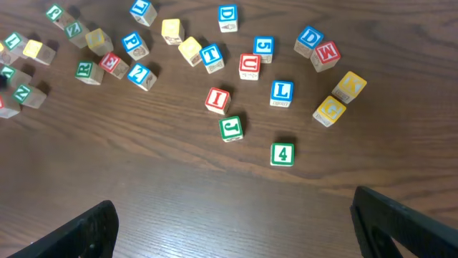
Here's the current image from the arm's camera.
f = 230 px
**How far off are the gripper fingertips from the pale block at <218, 97>?**
268 millimetres.

